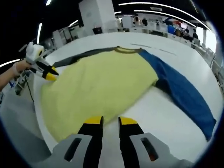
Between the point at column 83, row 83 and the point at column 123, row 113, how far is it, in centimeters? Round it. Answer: 13 cm
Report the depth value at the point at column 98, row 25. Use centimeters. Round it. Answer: 214 cm
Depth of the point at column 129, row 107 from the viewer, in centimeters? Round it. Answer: 13 cm
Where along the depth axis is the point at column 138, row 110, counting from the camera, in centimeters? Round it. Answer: 12 cm
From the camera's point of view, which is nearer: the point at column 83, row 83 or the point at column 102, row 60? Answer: The point at column 83, row 83
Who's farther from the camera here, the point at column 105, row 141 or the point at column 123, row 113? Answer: The point at column 123, row 113
